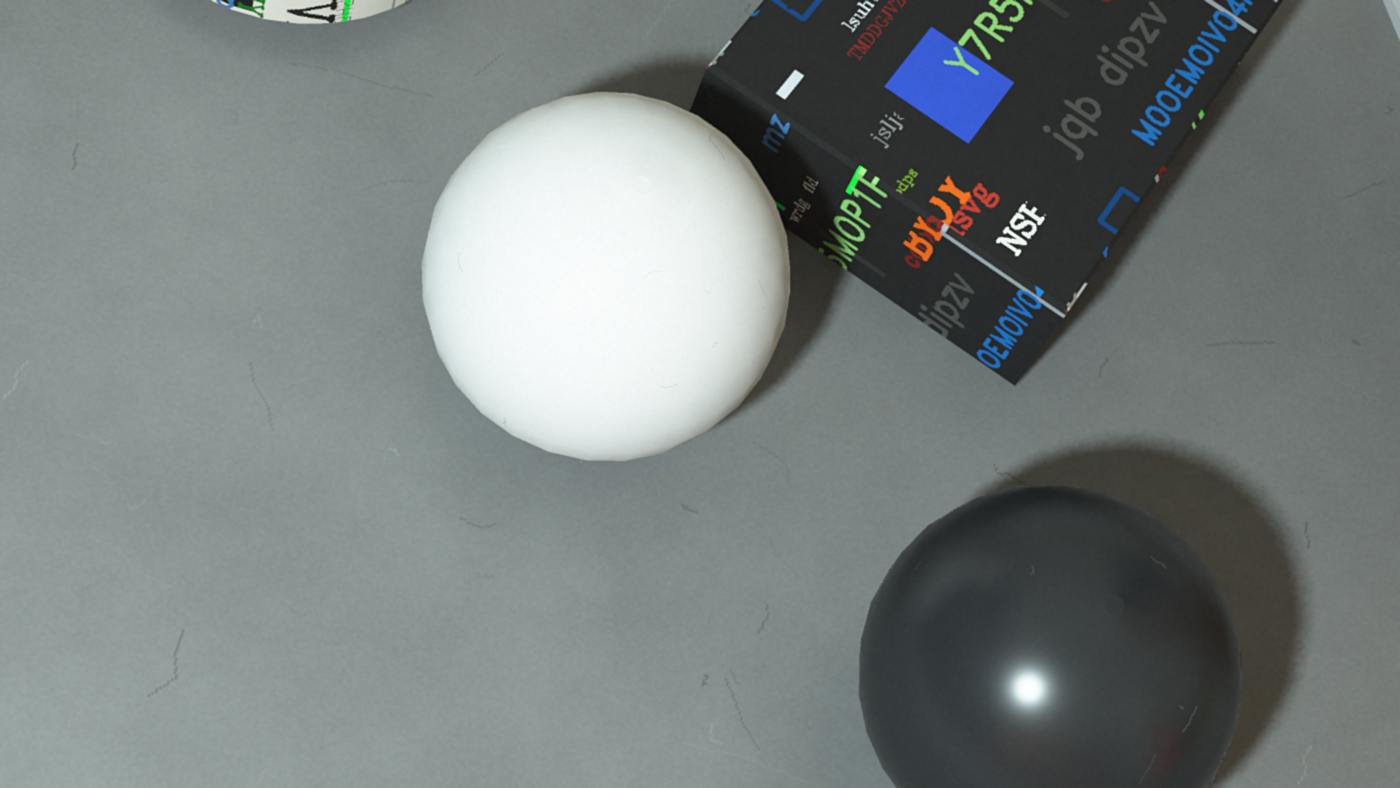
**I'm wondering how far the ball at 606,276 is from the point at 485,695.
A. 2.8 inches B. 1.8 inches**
A

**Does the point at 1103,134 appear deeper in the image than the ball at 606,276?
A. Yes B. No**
A

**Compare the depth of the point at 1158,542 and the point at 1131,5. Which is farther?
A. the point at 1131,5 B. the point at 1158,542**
A

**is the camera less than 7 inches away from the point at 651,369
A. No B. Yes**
A

